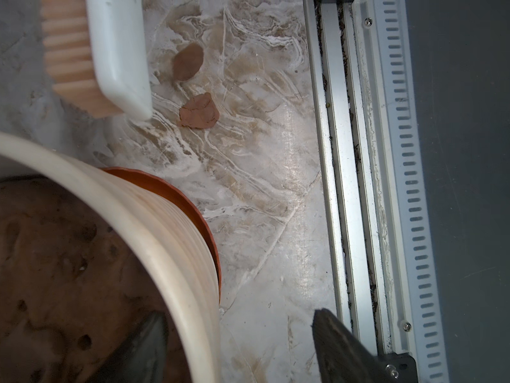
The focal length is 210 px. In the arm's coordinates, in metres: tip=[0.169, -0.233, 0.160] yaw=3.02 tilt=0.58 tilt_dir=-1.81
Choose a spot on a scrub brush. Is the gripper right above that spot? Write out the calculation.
Scrub brush: pixel (95, 60)
Going straight down, the gripper lands at: (231, 261)
Gap right in the image ≈ -0.054 m
Gap up in the image ≈ 0.094 m
Image right, in the arm's axes = (cos(yaw), sin(yaw)) = (cos(3.02), sin(3.02)) = (-0.993, 0.121)
Image up, in the arm's axes = (-sin(yaw), cos(yaw)) = (-0.121, -0.993)
Move = gap right * image right + gap up * image up = -0.054 * (-0.993, 0.121) + 0.094 * (-0.121, -0.993) = (0.042, -0.100) m
Target = tip + move = (0.169, -0.233) + (0.042, -0.100) = (0.211, -0.333) m
Distance to move = sqrt(0.042^2 + (-0.100)^2) = 0.108 m
Lined up (within 0.02 m)? 0.108 >= 0.02, so no
